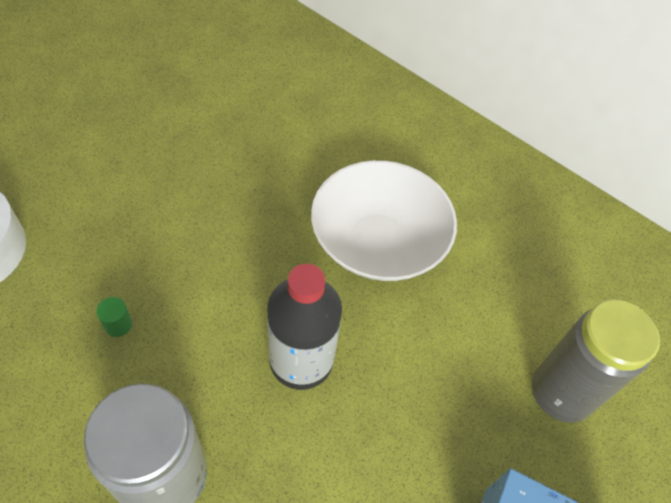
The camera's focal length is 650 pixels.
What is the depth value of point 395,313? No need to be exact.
about 699 millimeters
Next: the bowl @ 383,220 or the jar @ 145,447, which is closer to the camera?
the jar
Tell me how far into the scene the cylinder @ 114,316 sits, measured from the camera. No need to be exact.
about 638 millimeters
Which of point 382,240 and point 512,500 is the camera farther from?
point 382,240
